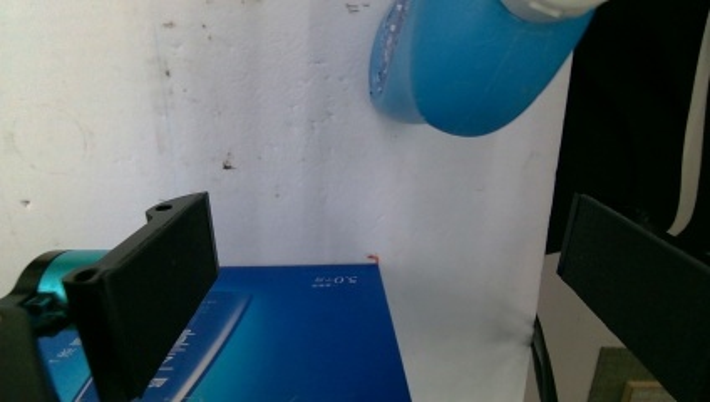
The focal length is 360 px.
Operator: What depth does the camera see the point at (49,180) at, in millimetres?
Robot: I'd say 269mm.
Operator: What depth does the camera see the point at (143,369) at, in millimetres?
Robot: I'd say 69mm.
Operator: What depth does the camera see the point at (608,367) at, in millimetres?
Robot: I'd say 1060mm.
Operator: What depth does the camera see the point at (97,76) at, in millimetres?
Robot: I'd say 252mm.
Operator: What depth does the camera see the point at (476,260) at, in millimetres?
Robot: I'd say 303mm.
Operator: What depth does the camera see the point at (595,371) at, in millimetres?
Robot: I'd say 1063mm.
